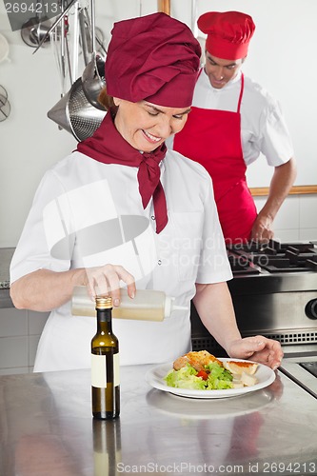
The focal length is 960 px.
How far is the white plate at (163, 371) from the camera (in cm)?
196.6
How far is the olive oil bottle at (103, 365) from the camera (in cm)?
183.3
